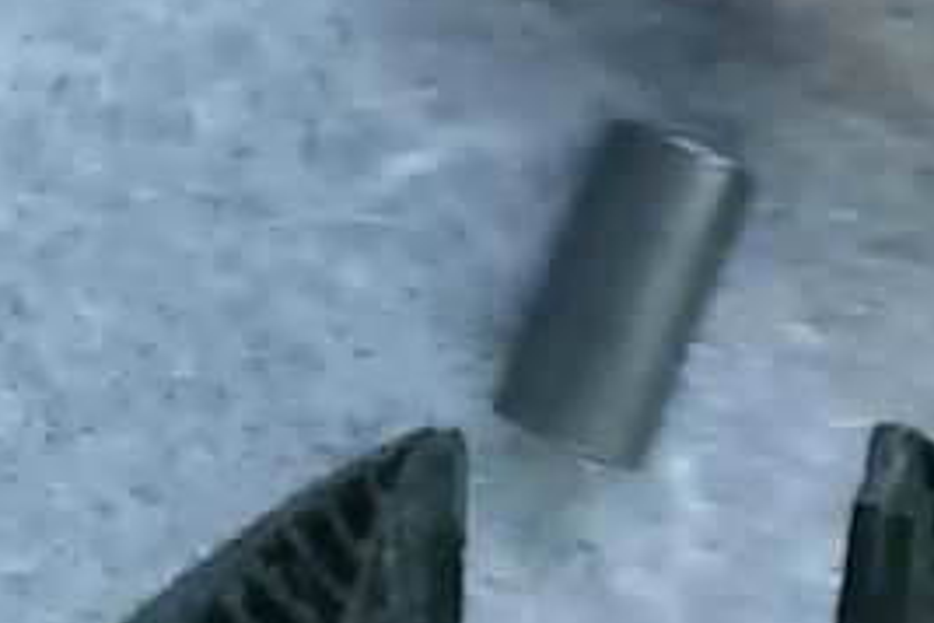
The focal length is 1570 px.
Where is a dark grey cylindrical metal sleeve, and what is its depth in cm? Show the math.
Location: (655, 218)
Opposite edges: (562, 443), (685, 141)
Span in pixels = √((685 − 562)² + (443 − 141)²) = 326 px
Actual span ≈ 3.3 cm
Distance = focal length × actual span ÷ span in pixels = 1570 × 3.3 ÷ 326 = 15.9 cm
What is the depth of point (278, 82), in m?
0.181
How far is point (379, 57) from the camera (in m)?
0.181
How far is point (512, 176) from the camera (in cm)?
17.9
